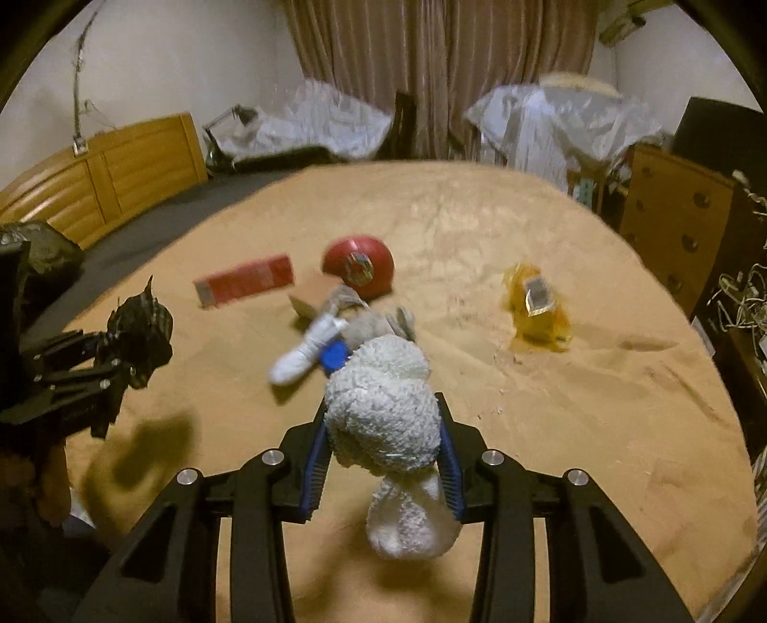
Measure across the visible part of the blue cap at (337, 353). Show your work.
Actual span ≈ 2.5 cm
Endpoints: (321, 364), (347, 348)
Apparent span = √((347 - 321)² + (364 - 348)²) = 31 px
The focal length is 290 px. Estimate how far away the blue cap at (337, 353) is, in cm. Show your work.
Distance from the camera = focal length · actual span / apparent span = 290 · 2.5 / 31 = 23.4 cm
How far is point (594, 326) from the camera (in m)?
0.256
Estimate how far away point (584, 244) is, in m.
0.433
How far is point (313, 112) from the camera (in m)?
1.722
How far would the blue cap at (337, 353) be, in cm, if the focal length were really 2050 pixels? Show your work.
Distance from the camera = focal length · actual span / apparent span = 2050 · 2.5 / 31 = 165.3 cm
